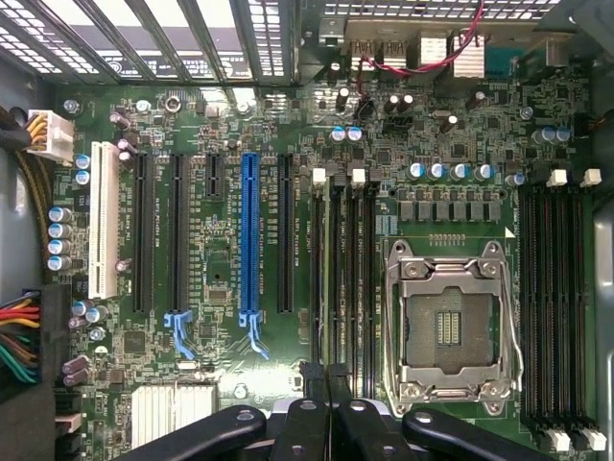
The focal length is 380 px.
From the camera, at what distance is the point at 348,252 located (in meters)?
0.223

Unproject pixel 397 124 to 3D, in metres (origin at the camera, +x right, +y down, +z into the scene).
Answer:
(0.053, -0.065, 0.221)

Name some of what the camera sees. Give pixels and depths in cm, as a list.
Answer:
- motherboard (221,279): 22.2 cm
- ram (326,279): 22.1 cm

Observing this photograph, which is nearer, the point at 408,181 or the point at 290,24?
the point at 290,24

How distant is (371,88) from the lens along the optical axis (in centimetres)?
22.7

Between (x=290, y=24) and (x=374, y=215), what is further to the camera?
(x=374, y=215)

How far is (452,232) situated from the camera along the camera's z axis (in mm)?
227

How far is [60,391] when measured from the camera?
21.6 centimetres

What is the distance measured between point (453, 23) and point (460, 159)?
75mm

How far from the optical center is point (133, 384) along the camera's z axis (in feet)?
0.718

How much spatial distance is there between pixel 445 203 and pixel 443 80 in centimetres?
7.0

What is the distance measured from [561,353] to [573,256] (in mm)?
59

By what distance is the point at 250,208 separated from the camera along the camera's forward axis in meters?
0.219

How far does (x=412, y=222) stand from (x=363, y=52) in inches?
4.00

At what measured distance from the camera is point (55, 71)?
0.208 metres

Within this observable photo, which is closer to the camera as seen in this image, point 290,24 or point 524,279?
point 290,24

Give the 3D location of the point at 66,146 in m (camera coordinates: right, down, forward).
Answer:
(-0.137, -0.051, 0.214)

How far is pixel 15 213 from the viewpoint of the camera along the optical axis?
202mm
